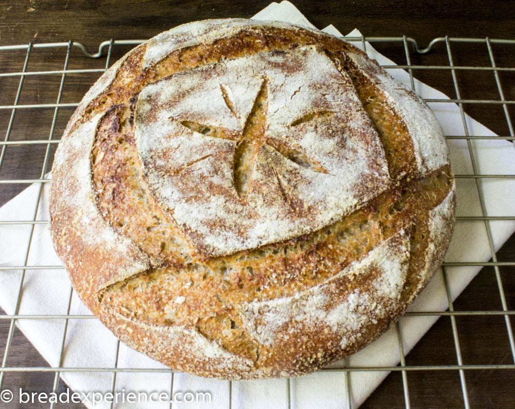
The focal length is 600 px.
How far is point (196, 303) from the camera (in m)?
0.358
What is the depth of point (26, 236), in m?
0.453
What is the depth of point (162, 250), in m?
0.360
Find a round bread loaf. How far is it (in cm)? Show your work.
Pixel: (251, 198)
Edge pixels: (53, 198), (451, 198)
Apparent size = 451 - 53 = 398 px
Actual size ≈ 24.5 cm
Depth = focal length · actual size / apparent size = 600 · 24.5 / 398 = 36.9 cm
